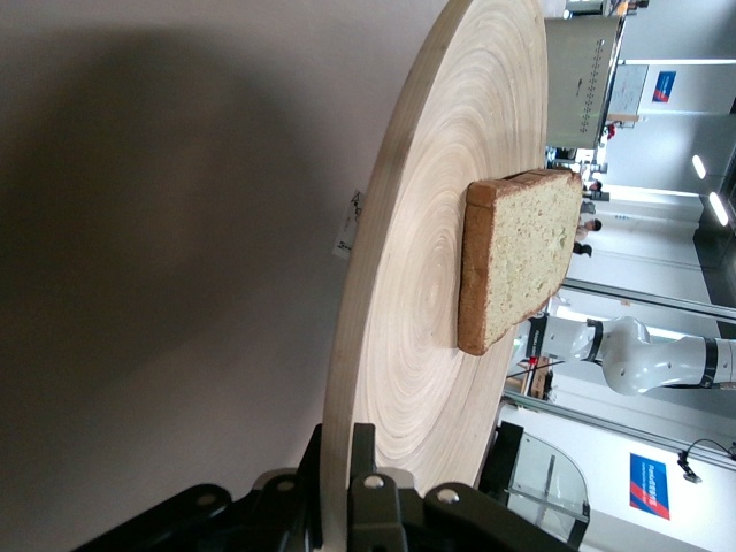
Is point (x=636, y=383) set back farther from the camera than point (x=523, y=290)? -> yes
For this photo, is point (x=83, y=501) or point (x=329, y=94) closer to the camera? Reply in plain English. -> Point (x=83, y=501) is in front.
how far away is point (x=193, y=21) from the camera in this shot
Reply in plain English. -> Around 0.208 meters.
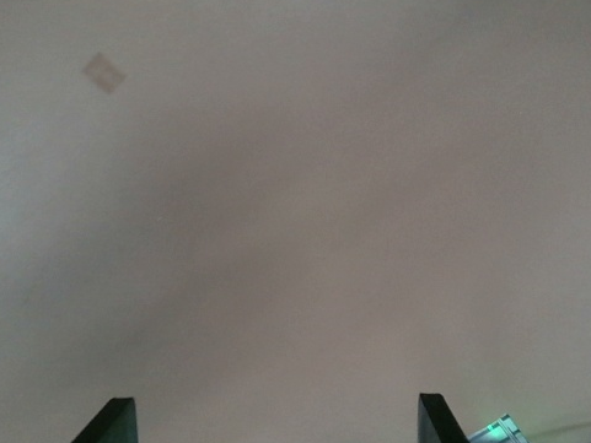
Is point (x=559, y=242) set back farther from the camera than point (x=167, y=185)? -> yes
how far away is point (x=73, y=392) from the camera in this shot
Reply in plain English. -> Around 0.544 meters.
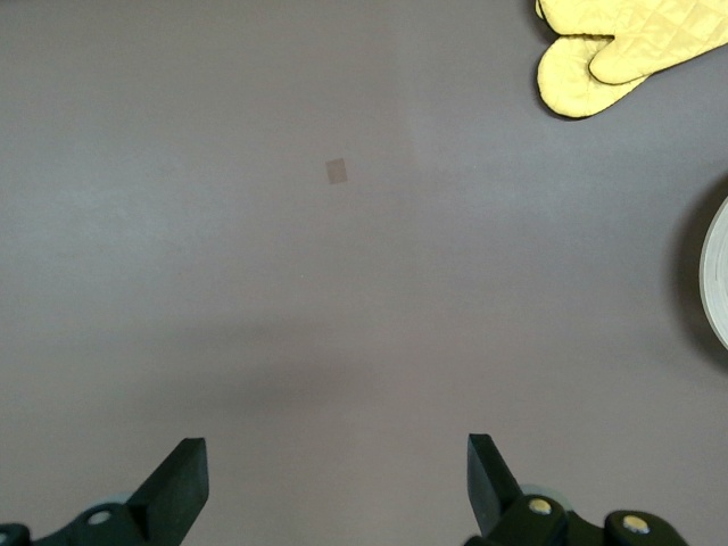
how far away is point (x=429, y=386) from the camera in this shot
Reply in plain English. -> Around 0.582 meters.
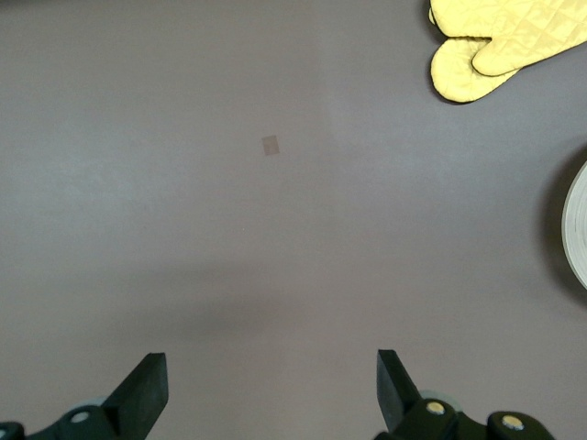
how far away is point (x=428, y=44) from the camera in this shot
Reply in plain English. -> Around 0.543 meters.
